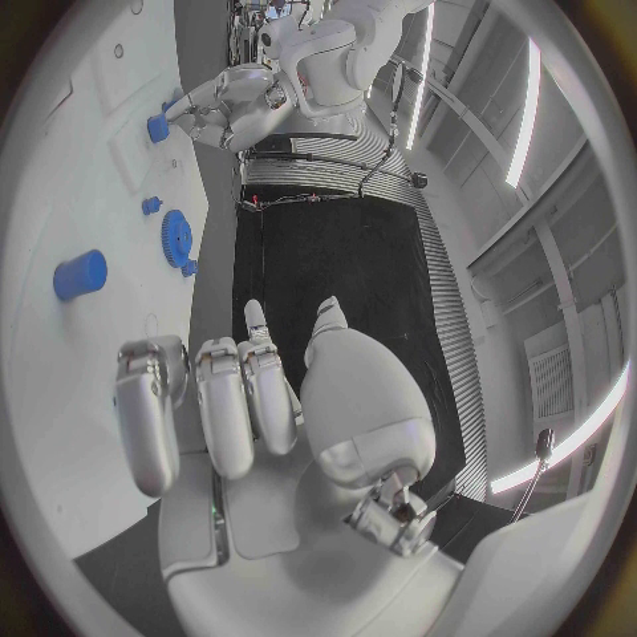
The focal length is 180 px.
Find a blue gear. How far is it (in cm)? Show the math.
Location: (175, 231)
Edges: (177, 210), (177, 267)
Size in the image = 267 − 210 = 57 px
Physical size ≈ 6.1 cm
Depth = focal length × physical size ÷ size in the image = 180 × 6.1 ÷ 57 = 19.3 cm
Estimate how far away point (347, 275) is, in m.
1.029
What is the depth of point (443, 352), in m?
1.149
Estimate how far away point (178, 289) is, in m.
0.212
